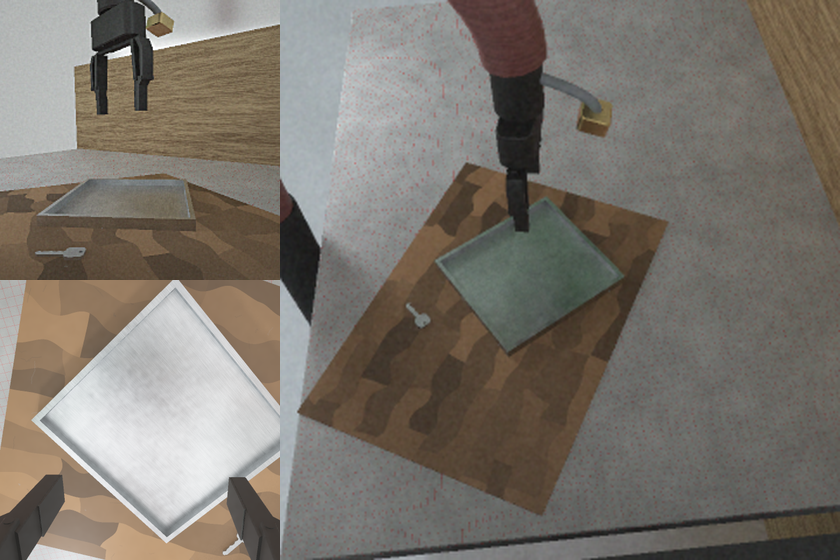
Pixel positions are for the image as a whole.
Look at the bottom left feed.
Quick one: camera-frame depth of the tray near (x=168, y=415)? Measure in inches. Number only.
12.3
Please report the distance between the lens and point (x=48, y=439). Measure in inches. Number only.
13.0
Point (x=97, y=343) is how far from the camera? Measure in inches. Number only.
11.7
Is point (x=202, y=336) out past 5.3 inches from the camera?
Yes
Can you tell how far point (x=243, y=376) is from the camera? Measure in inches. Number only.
11.6
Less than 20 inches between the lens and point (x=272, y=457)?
Yes
